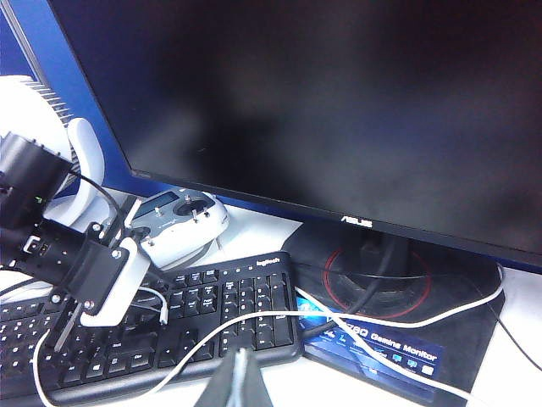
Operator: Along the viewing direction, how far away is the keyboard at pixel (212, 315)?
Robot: 43.2 centimetres.
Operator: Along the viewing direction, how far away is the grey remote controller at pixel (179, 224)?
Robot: 53.4 centimetres.
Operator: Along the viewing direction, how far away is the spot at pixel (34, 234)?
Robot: 35.0 centimetres.
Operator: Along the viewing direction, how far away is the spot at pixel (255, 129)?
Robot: 34.8 centimetres.
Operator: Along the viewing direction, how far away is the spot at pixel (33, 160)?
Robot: 33.8 centimetres.
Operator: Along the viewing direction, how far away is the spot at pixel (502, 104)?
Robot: 23.3 centimetres.
